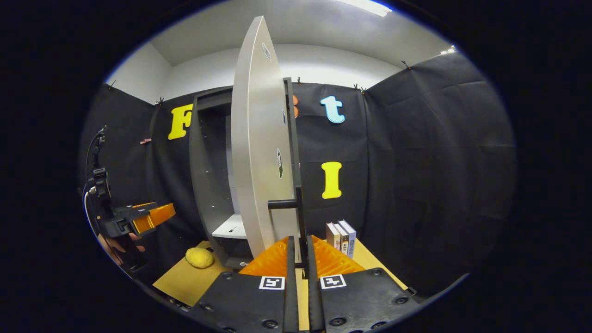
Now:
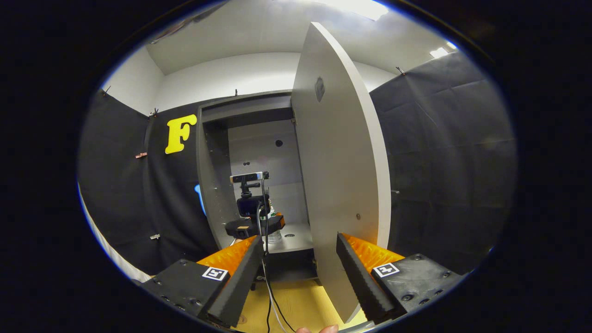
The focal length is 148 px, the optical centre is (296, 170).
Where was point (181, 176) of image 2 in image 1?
[181, 160]
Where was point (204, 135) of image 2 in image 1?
[198, 122]
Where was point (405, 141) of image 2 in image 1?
[407, 137]
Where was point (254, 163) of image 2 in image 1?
hidden
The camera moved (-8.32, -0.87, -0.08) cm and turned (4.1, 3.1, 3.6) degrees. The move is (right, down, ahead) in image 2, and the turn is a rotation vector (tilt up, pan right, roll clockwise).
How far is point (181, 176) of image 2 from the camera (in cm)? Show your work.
Match in image 1: (181, 160)
Lens distortion: too large to triangulate
Estimated depth ≈ 72.4 cm
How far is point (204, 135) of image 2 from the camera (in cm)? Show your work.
Match in image 1: (198, 122)
Lens distortion: too large to triangulate
Estimated depth ≈ 46.6 cm
